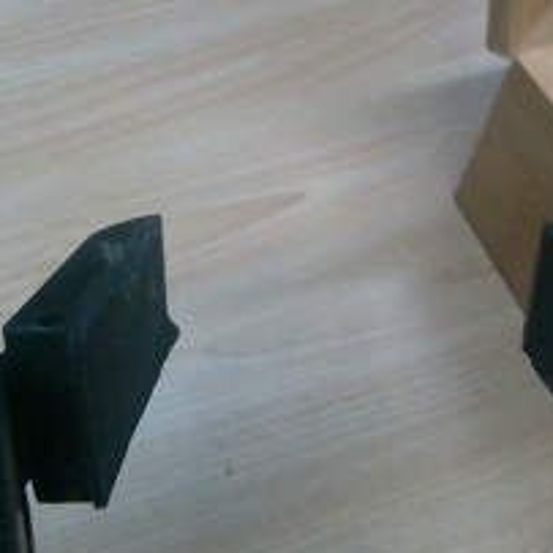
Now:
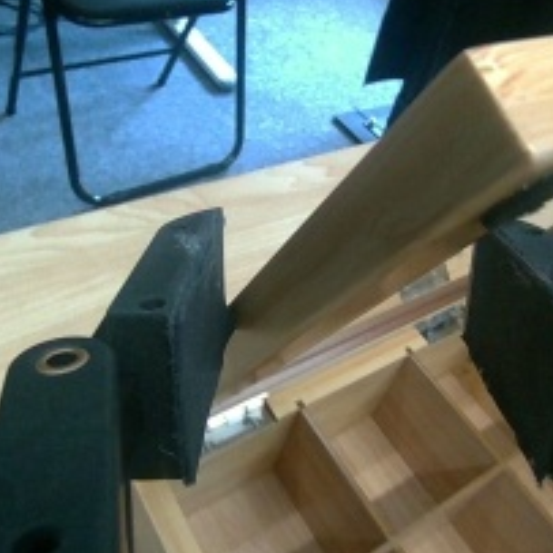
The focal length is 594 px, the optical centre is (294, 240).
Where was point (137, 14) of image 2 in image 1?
out of view
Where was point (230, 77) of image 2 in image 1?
out of view
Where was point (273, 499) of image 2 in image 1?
out of view
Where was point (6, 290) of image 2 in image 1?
out of view
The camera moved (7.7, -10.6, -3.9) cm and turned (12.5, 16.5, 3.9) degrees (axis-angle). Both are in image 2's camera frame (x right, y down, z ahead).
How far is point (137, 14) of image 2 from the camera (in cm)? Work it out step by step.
Same point in image 1: out of view, so can't triangulate
Depth: about 108.2 cm
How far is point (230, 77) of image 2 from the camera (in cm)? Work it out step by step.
Same point in image 1: out of view, so can't triangulate
Depth: about 168.3 cm
